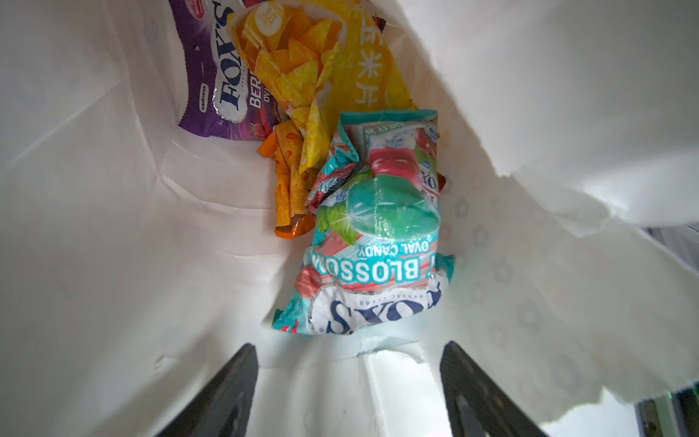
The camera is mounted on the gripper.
Distance, please: fingertips to the teal packet @ x=378, y=234.
A) 2.0 inches
B) 1.0 inches
C) 0.5 inches
A
What left-right and up-down translation of the end effector aligns it with the orange packet @ x=284, y=180, leaving depth alone?
A) 1.9 inches to the left, then 0.9 inches down
B) 1.9 inches to the right, then 0.9 inches down
C) 1.9 inches to the left, then 0.9 inches up
D) 1.9 inches to the right, then 0.9 inches up
C
Along the direction of approach, how far does the orange packet @ x=284, y=180 lie ahead of the tips?
A) 2.2 inches
B) 1.0 inches
C) 4.9 inches
C
